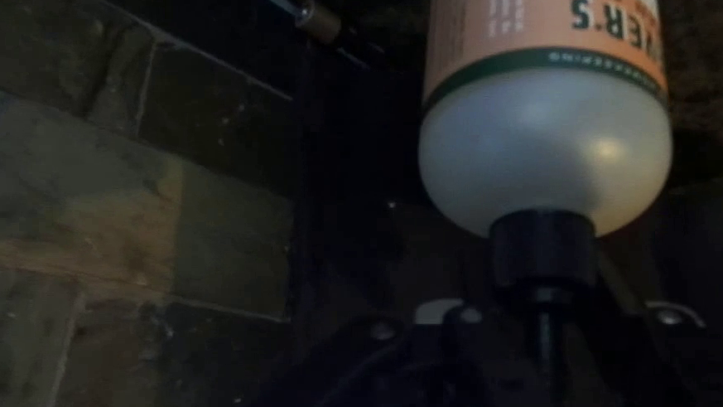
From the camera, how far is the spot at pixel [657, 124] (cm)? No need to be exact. 14
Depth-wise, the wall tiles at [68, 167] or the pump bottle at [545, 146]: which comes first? pump bottle
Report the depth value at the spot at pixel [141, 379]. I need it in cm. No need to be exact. 18
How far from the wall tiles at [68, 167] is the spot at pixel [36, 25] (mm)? 47
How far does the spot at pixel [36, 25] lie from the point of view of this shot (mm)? 200
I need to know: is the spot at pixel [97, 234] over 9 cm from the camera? yes
